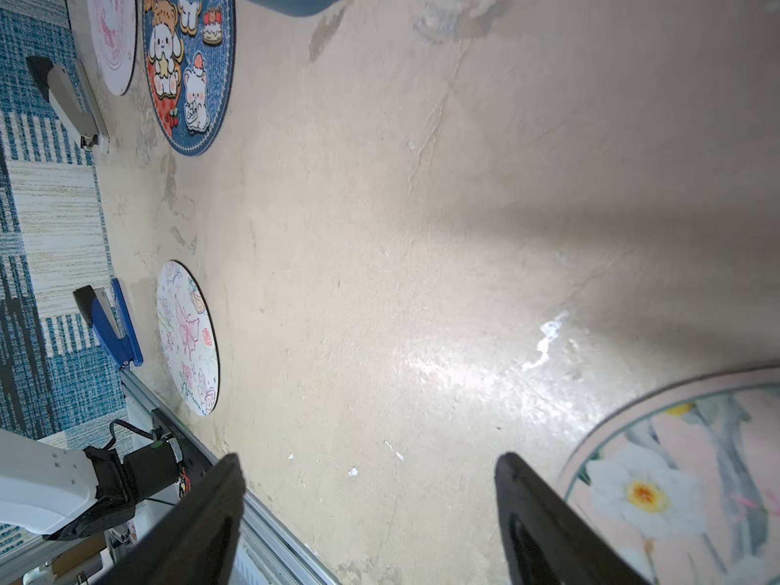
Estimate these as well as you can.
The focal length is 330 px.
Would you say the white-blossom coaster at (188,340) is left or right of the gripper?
left
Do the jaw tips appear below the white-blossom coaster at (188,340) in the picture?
yes
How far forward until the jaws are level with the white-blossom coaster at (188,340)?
approx. 27.3 centimetres
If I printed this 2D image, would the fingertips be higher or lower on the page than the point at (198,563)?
higher
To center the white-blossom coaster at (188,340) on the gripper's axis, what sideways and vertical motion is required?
left by 22.6 centimetres, down by 14.4 centimetres
